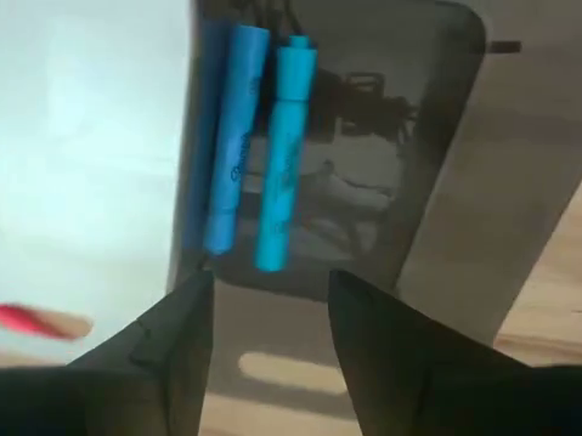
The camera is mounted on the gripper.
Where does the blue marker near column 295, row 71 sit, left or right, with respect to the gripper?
Right.
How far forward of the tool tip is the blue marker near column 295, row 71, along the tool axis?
About 10.3cm.
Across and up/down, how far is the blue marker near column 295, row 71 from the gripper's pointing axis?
Right: 1.7cm / up: 5.7cm.
